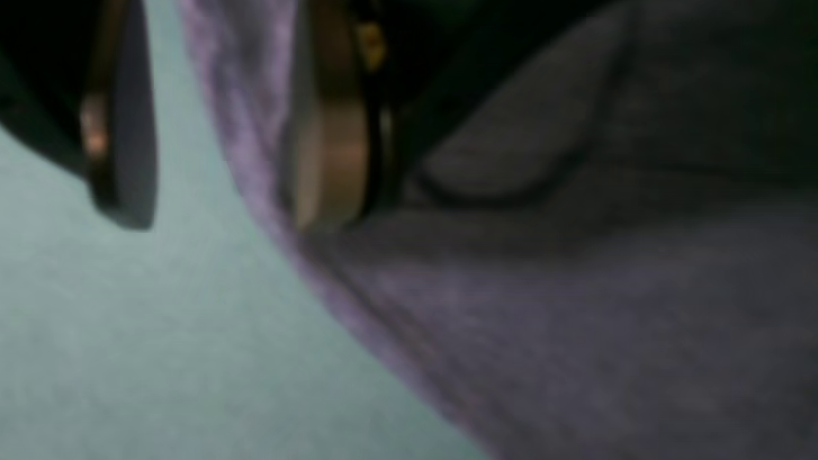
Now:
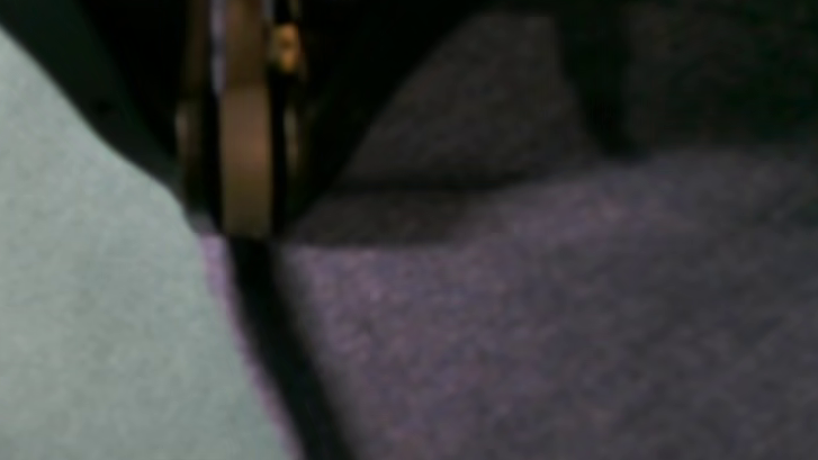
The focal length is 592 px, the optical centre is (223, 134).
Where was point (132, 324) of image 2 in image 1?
[402, 454]
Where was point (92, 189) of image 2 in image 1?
[341, 346]
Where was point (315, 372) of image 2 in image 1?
out of view
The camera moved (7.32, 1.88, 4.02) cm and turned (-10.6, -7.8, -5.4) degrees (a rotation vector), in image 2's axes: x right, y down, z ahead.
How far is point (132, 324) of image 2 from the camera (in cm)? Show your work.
In image 1: (402, 454)
Lens distortion: small
Corrected for the turn = (402, 454) rotated by (10.6, 7.8, 5.4) degrees = (450, 353)
Parallax in x = 450 - 132 = 318 px
Pixels from centre = 450 - 223 = 227 px
Depth = (focal length · move right - pixels from centre · move ahead) / parallax = (592 · 7.32 - 227 · 4.02) / 318 = (4333.44 - 912.54) / 318 = 3420.9 / 318 = 10.8 cm
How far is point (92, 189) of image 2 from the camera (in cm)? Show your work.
In image 1: (341, 346)
Lens distortion: small
Corrected for the turn = (341, 346) rotated by (10.6, 7.8, 5.4) degrees = (404, 247)
Parallax in x = 404 - 92 = 312 px
Pixels from centre = 404 - 223 = 181 px
Depth = (focal length · move right - pixels from centre · move ahead) / parallax = (592 · 7.32 - 181 · 4.02) / 312 = (4333.44 - 727.62) / 312 = 3605.82 / 312 = 11.6 cm
